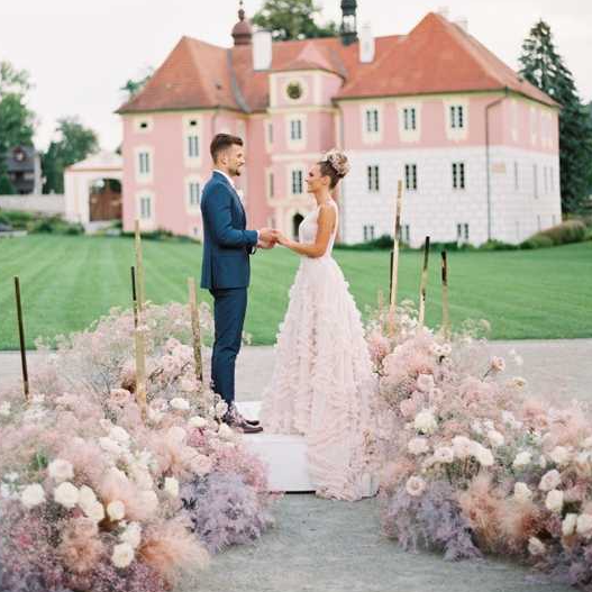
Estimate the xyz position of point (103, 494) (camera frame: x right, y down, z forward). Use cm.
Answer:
(-86, 89, 472)

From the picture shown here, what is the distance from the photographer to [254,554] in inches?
216

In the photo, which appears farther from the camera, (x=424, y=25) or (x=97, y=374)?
(x=424, y=25)

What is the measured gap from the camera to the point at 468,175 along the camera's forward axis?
47.1 meters

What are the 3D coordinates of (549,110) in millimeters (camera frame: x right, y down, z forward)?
(12803, -9348, 53522)

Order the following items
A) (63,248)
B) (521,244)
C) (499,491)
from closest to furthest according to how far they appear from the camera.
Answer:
1. (499,491)
2. (63,248)
3. (521,244)

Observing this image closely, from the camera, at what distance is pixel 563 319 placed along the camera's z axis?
16.9 meters

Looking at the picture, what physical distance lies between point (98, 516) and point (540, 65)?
56.6 meters

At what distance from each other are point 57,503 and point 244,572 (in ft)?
3.52

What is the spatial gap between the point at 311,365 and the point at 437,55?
140 ft

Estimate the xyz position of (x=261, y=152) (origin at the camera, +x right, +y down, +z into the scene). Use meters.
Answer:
(-1.72, -7.11, 52.34)

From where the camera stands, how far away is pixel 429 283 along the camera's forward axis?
24.8 metres

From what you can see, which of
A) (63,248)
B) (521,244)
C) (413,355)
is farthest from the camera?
(521,244)

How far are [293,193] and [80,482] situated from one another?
149ft

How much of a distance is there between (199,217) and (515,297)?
31.8m

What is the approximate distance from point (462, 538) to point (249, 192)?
156 ft

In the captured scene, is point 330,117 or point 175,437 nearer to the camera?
point 175,437

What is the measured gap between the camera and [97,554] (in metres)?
4.57

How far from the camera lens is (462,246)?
4461 centimetres

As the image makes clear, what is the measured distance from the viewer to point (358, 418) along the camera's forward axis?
674 cm

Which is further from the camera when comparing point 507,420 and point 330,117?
point 330,117

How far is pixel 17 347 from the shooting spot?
560 inches

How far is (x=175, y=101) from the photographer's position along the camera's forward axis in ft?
168
